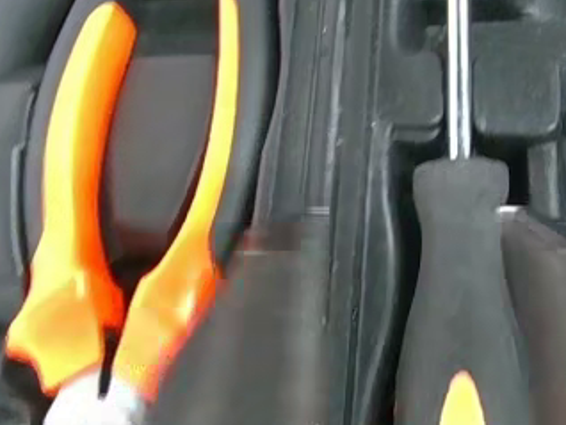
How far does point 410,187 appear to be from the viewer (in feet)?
0.452

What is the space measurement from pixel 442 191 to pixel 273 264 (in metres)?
0.058

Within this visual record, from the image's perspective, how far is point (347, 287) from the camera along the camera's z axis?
0.125 meters

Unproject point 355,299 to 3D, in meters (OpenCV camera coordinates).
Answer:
(0.013, 0.015, 0.125)

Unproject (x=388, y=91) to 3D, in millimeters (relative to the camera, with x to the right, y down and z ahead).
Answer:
(22, -25, 142)

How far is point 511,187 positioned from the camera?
135 millimetres

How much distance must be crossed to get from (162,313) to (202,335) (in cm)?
6.2

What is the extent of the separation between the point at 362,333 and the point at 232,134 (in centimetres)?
4.8

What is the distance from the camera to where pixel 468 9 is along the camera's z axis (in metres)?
0.146

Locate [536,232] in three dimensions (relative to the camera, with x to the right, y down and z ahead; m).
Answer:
(0.037, 0.003, 0.101)

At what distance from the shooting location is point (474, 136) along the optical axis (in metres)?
0.136

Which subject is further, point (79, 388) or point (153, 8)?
point (153, 8)

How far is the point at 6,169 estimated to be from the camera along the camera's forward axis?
0.156 metres

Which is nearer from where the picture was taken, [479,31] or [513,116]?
[513,116]

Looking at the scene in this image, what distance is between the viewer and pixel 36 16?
0.561ft

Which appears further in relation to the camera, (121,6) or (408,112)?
(121,6)

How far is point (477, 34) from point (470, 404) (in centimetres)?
8.6

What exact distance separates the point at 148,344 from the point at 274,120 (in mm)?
49

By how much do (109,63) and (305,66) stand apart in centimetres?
4.8

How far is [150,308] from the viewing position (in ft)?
0.439

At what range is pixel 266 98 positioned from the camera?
0.145 meters
